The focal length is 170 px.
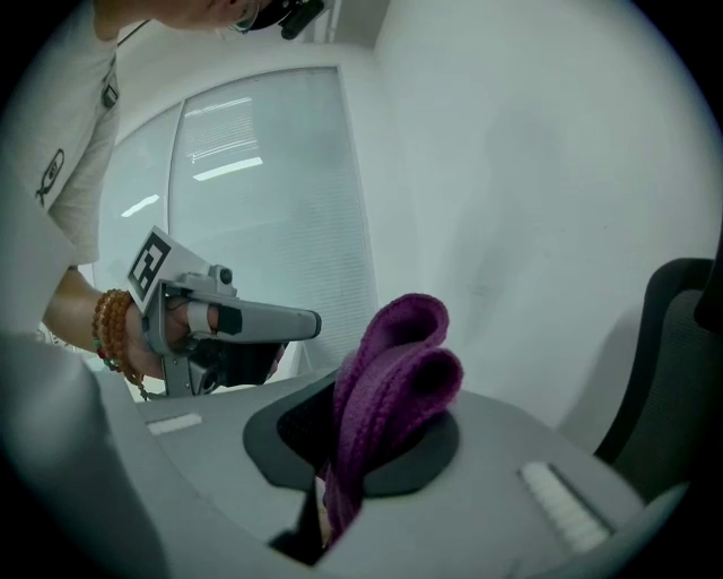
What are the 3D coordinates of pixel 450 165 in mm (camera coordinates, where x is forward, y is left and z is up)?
(595, -390, 507)

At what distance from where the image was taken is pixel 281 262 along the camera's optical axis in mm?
866

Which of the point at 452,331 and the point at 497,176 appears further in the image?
the point at 452,331

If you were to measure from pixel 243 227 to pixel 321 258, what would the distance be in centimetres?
47.1

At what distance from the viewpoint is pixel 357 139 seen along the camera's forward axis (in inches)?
32.91

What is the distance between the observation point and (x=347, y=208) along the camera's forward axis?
883 mm

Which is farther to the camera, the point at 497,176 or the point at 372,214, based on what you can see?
the point at 372,214

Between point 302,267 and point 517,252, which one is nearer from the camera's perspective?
point 517,252

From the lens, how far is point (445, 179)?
2.128ft

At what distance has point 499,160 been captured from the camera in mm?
380

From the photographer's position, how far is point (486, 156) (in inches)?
16.60

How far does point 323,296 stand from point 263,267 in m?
0.36

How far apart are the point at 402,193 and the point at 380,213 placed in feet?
0.60

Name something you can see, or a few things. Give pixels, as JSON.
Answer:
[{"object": "cloth", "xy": [395, 372]}, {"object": "chair", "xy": [678, 363]}]

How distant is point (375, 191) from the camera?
88.8cm

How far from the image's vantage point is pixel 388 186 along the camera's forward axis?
2.918ft

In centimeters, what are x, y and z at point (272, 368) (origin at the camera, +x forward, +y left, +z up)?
(15.8, 9.0, -8.7)

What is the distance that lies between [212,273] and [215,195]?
1036mm
